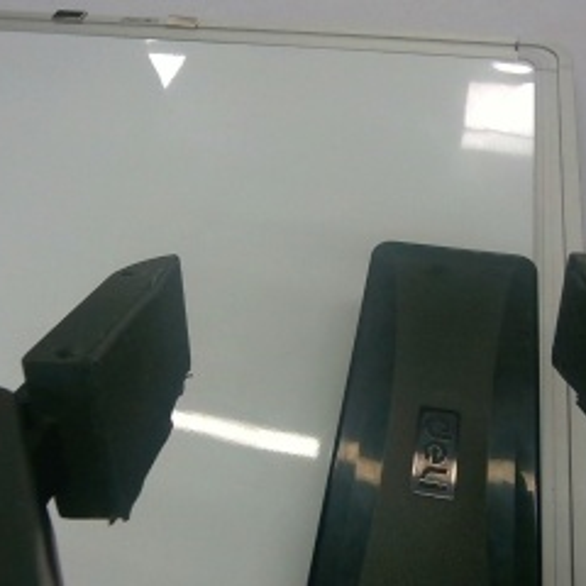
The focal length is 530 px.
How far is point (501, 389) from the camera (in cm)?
13.6
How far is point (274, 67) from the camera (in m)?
0.272
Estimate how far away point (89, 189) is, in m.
0.234
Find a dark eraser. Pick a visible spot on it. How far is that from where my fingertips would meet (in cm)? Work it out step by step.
Where the fingertips would meet: at (375, 323), depth ~ 11.2 cm
Dark eraser: at (435, 428), depth ~ 13.1 cm
Forward = object depth - fingertip depth = 13.1 - 11.2 = 1.9 cm
Right of the fingertips ~ 1.6 cm
Down from the fingertips ~ 2.7 cm
Distance = sqrt(forward**2 + right**2 + down**2) = sqrt(1.9**2 + 1.6**2 + 2.7**2) = 3.7 cm
